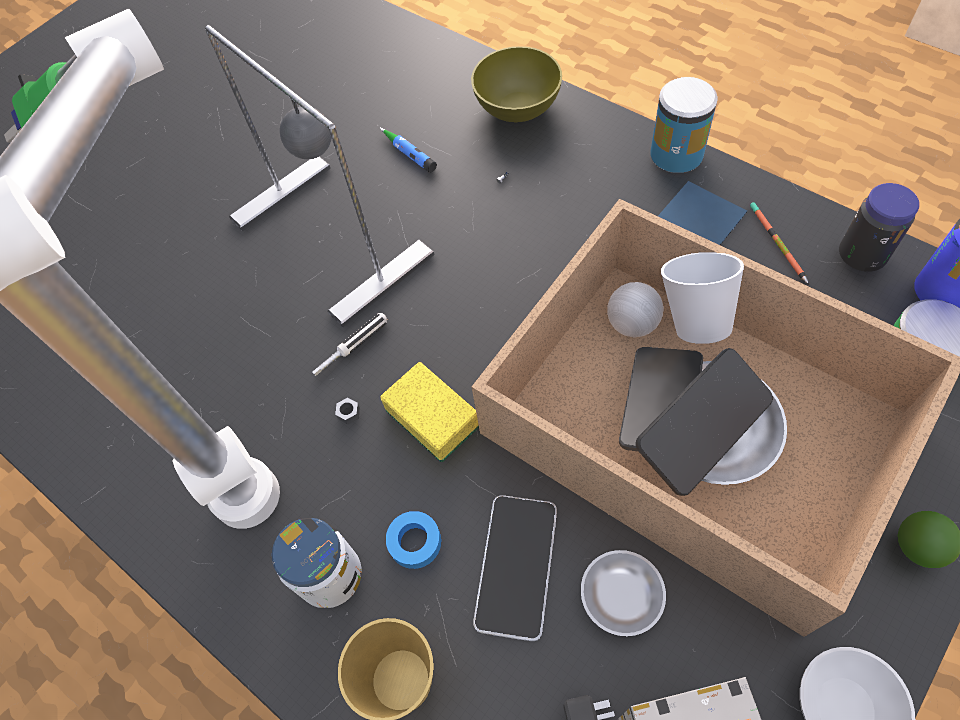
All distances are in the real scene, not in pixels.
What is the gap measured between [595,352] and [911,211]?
0.395 m

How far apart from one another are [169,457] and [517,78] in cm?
74.3

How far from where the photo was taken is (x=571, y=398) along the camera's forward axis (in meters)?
0.909

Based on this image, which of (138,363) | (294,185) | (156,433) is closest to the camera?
(138,363)

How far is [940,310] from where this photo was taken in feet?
2.931

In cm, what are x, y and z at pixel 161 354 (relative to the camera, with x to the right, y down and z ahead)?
(-41.3, -0.7, 98.8)

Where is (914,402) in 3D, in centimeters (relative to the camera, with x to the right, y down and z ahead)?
(48.0, 4.7, 84.2)

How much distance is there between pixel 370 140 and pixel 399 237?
0.195 m

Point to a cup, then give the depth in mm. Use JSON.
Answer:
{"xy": [705, 301], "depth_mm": 804}

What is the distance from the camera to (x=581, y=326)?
3.140ft

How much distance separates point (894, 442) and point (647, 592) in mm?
314

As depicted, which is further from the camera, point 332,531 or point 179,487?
point 179,487

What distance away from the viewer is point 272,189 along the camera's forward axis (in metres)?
1.099

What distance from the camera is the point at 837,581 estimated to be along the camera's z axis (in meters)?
0.700

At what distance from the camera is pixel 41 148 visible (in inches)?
20.73

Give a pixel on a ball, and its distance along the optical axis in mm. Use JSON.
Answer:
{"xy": [635, 309], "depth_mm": 892}

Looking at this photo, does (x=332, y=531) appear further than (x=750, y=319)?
No

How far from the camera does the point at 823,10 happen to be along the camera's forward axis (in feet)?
7.946

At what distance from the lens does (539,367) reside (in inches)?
36.72
